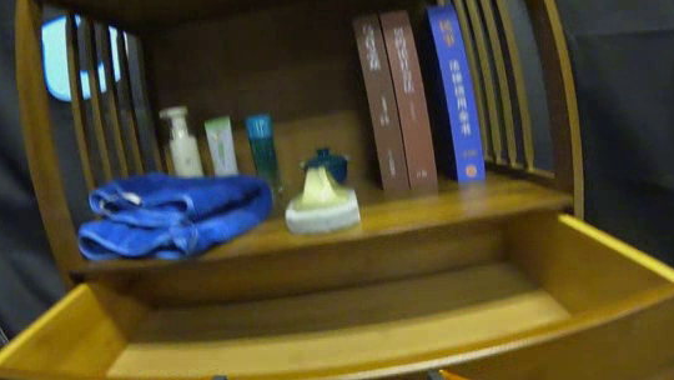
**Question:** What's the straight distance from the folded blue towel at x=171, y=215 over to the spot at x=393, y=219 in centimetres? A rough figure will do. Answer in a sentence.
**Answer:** The vector from the folded blue towel at x=171, y=215 to the spot at x=393, y=219 has a length of 22 centimetres.

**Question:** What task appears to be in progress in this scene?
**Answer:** The robot appears to be tidying or storing household items using the shelf and its open drawer.

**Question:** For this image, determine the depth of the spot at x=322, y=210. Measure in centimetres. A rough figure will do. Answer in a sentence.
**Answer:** Seen from the camera, the spot at x=322, y=210 lies at a depth of 39 centimetres.

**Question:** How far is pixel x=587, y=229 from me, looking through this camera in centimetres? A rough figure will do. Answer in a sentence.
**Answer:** The estimated depth of pixel x=587, y=229 from the camera is 32 centimetres.

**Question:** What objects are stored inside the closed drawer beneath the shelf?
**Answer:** The drawer is not closed; it is open and its visible interior is empty.

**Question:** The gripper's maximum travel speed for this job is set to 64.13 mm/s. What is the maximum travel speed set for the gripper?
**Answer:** 64.13 mm/s

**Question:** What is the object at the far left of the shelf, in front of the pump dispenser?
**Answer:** A folded blue towel

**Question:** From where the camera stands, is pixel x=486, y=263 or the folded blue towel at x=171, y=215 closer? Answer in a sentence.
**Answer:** In the depth comparison of pixel x=486, y=263 and the folded blue towel at x=171, y=215, the closer one is the folded blue towel at x=171, y=215.

